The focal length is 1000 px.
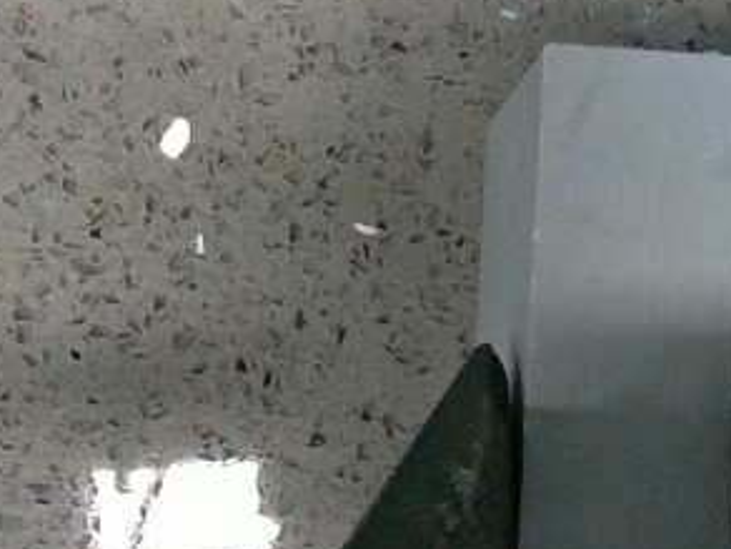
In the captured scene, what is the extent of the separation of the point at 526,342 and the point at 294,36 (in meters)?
0.092

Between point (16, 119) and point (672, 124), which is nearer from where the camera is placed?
point (672, 124)

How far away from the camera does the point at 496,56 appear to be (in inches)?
6.54

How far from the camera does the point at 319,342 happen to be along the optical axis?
0.550 ft

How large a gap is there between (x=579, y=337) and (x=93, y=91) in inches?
4.15

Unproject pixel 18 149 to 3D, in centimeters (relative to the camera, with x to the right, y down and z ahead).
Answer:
(-5.4, -2.0, 16.6)

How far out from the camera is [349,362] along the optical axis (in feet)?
0.550

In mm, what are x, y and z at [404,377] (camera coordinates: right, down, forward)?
(7, 17, 168)

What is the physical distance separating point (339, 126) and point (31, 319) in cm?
5.7

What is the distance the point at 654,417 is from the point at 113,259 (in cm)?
10.3

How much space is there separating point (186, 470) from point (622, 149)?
0.104m

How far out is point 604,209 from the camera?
0.088 metres

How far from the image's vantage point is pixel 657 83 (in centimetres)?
8.8

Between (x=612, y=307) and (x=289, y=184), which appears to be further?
(x=289, y=184)

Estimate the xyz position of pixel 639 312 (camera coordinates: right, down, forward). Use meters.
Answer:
(0.025, 0.003, 0.088)

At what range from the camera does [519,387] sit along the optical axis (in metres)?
0.092

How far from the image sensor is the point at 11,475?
0.551ft

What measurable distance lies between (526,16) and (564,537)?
4.05 inches

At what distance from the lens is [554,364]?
0.291ft

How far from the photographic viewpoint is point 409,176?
0.167 metres

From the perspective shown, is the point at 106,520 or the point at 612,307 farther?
the point at 106,520
